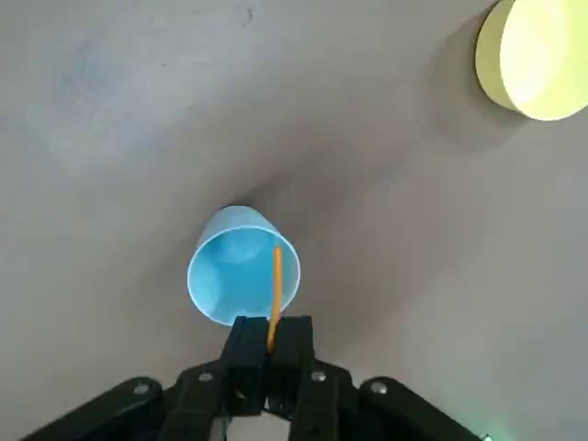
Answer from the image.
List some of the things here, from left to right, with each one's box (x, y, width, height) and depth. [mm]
1. light blue cup: [187, 206, 113, 119]; 306 mm
2. yellow cup: [475, 0, 113, 120]; 322 mm

